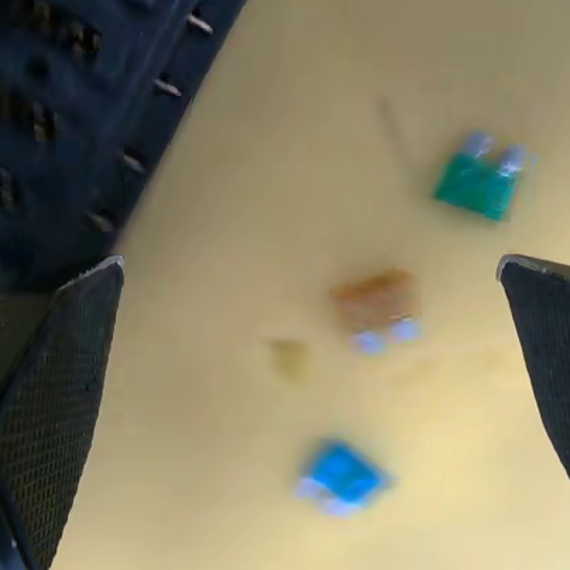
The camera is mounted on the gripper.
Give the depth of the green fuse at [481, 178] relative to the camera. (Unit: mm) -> 126 millimetres
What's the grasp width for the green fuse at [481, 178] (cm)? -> 1.7 centimetres
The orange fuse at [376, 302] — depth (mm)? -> 130 millimetres
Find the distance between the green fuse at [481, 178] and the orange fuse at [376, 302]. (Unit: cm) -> 3.7 centimetres
